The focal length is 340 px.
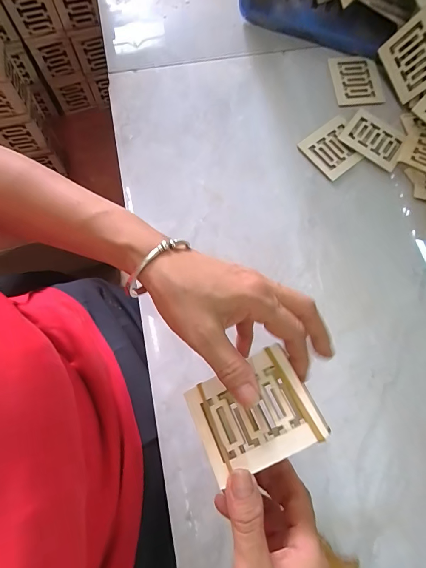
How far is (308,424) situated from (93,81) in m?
0.713

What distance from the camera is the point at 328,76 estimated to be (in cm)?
46.1

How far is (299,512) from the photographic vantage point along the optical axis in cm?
23.7

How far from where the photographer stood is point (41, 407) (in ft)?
0.662

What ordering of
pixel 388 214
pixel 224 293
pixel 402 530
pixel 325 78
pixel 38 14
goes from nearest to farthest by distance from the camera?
pixel 224 293
pixel 402 530
pixel 388 214
pixel 325 78
pixel 38 14

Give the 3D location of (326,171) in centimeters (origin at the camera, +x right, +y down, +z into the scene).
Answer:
(14.6, -14.4, 43.0)

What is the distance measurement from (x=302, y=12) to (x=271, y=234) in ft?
1.089

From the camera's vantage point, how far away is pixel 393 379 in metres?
0.364

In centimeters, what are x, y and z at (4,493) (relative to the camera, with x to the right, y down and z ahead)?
(-10.8, 10.9, 17.4)

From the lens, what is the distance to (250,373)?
222mm

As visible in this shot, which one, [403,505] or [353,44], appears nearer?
[403,505]

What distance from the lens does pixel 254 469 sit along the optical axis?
0.219 meters

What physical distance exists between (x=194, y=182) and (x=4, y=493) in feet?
1.147

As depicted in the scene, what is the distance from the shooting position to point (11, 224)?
24.5 cm

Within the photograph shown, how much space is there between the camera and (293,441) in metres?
0.218

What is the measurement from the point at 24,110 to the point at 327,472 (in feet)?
2.060

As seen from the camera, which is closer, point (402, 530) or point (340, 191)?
point (402, 530)

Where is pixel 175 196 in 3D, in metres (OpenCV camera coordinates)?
(-0.046, -0.108, 0.414)

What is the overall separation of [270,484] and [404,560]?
18.2cm

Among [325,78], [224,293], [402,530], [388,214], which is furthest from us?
[325,78]

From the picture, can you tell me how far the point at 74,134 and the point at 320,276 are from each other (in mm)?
629

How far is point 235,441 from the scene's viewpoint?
229mm

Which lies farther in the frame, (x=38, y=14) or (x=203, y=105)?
(x=38, y=14)
